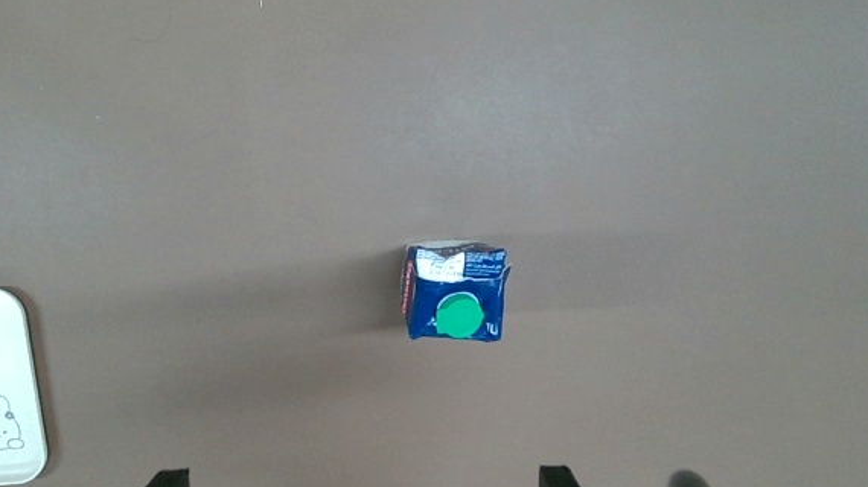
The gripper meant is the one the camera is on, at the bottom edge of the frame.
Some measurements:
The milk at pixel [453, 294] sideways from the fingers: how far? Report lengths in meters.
Right 0.048 meters
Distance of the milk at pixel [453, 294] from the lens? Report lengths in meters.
0.417 meters
